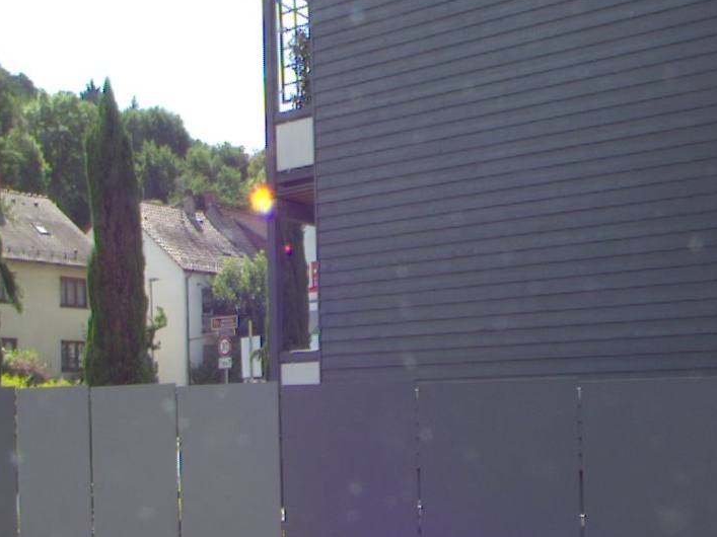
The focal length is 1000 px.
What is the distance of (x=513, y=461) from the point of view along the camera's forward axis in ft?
16.6

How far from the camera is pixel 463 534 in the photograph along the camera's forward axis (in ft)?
16.9

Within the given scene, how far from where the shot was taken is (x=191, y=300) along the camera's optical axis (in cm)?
5144

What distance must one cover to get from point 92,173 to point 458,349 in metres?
5.51

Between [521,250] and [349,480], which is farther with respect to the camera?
[521,250]

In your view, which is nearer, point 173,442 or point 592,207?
point 173,442

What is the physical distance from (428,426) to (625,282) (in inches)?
132

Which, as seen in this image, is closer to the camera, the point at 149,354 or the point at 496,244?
the point at 496,244

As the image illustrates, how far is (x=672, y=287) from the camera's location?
26.0ft

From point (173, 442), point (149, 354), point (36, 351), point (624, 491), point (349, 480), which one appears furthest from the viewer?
point (36, 351)

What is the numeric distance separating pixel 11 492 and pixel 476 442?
12.9 ft

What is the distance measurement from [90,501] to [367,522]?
2.30 meters

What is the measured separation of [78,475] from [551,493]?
3495 mm

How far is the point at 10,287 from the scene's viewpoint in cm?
1033

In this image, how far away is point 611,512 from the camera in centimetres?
480

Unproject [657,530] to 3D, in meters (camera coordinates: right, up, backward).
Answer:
(1.42, -1.20, -4.67)

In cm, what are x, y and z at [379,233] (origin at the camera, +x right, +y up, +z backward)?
(19, 30, -937)

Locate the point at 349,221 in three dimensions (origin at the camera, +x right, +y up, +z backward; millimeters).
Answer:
(-90, 414, -9555)

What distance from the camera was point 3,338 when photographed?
9984 millimetres

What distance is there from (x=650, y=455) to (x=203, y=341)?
4820 cm

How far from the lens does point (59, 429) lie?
699 centimetres

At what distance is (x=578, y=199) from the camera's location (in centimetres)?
838

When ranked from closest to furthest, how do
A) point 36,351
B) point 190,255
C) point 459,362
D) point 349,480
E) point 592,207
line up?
point 349,480 < point 592,207 < point 459,362 < point 36,351 < point 190,255
